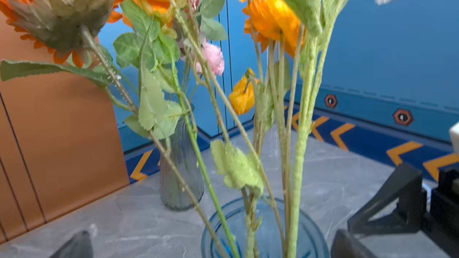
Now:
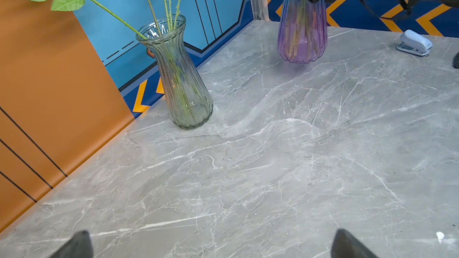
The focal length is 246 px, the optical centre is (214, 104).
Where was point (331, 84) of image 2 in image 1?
[323, 205]
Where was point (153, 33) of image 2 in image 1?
hidden
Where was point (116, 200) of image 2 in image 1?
out of view
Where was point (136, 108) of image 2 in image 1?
[134, 175]
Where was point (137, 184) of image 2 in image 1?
[104, 253]
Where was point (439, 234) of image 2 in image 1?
out of view
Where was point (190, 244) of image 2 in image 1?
out of view
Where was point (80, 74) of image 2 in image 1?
[94, 131]
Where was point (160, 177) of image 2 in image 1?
[128, 253]
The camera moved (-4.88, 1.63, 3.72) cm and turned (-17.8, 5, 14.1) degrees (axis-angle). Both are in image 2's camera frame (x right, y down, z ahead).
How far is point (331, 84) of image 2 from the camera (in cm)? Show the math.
In image 1: (323, 205)
Lens distortion: small, but non-square pixels can throw off triangulation
Depth ~ 55.1 cm
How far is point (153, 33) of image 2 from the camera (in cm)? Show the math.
In image 1: hidden, so can't triangulate
Depth ~ 49.3 cm
